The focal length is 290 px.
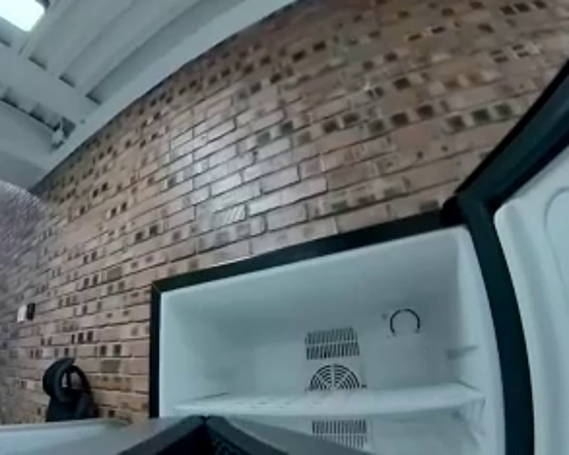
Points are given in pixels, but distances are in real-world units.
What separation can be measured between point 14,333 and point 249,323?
174.1 centimetres

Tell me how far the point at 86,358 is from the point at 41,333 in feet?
1.553

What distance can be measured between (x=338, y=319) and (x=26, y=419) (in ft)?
5.388

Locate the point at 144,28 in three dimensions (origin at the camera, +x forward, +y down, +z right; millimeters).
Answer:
(1441, -1193, -730)

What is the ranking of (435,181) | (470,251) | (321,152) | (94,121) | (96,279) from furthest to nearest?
(94,121)
(96,279)
(321,152)
(435,181)
(470,251)

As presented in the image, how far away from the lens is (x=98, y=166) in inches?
51.96

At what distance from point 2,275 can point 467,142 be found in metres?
2.684

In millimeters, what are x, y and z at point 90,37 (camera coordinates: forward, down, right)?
(1365, -1181, -1053)

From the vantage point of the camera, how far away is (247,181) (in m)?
0.880

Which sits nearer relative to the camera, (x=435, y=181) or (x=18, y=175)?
(x=435, y=181)

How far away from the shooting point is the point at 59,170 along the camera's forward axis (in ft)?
5.137

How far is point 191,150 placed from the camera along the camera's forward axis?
1.038 metres

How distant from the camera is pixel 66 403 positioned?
2.095 feet

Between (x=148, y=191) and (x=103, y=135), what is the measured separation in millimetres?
701

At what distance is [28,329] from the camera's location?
3.705ft

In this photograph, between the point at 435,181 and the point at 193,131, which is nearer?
the point at 435,181

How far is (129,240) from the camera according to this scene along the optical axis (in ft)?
3.311

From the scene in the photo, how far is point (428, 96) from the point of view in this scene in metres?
0.755

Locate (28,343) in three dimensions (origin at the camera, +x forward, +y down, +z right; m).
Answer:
(1.090, 0.593, -1.350)

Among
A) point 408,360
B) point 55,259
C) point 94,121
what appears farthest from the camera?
point 94,121

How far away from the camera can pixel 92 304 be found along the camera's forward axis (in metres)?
0.972

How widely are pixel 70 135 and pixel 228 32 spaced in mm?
1299
